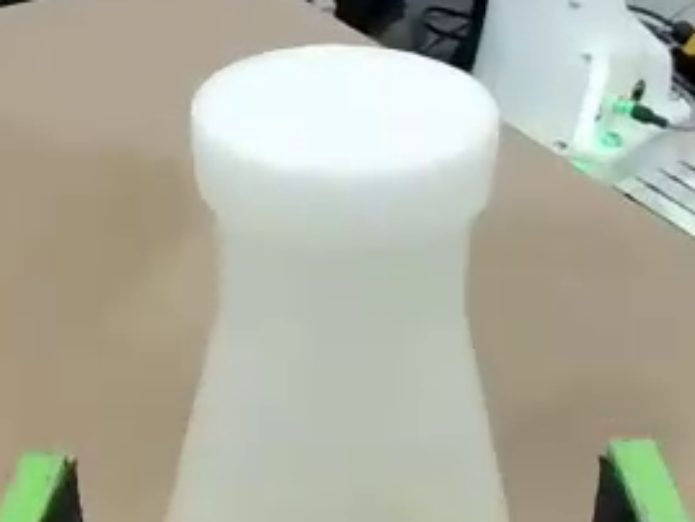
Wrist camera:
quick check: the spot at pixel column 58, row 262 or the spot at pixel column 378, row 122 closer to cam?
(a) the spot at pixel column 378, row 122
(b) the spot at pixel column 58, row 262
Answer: (a) the spot at pixel column 378, row 122
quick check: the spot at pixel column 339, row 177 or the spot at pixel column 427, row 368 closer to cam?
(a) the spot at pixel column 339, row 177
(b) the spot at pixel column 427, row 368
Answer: (a) the spot at pixel column 339, row 177
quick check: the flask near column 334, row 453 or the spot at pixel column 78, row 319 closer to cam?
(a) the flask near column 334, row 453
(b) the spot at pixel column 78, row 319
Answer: (a) the flask near column 334, row 453
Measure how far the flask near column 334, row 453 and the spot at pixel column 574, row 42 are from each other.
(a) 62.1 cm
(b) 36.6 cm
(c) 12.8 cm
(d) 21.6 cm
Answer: (a) 62.1 cm
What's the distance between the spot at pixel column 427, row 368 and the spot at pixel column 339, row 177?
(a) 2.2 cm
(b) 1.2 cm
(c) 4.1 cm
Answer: (c) 4.1 cm
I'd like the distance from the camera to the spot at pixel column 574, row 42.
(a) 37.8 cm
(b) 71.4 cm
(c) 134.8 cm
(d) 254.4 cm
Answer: (b) 71.4 cm
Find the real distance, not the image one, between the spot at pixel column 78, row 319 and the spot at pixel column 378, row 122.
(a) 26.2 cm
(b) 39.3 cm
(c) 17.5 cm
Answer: (a) 26.2 cm
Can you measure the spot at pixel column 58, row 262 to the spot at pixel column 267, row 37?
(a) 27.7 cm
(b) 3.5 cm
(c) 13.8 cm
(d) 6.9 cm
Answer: (a) 27.7 cm
